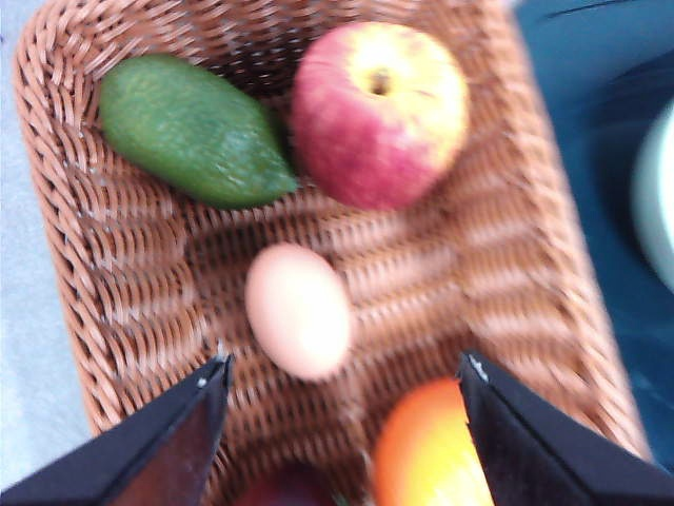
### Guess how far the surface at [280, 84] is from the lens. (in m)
0.242 m

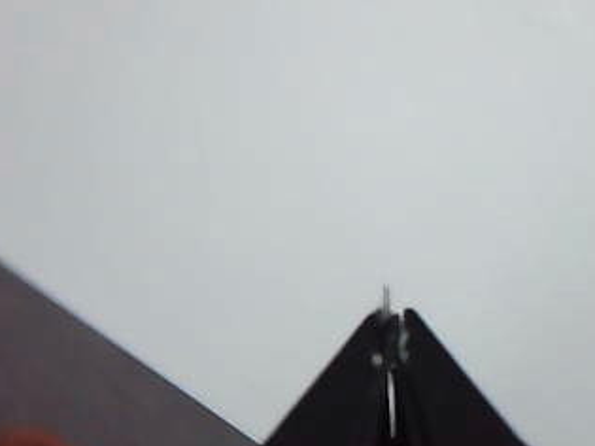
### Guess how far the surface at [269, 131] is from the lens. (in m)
0.753 m

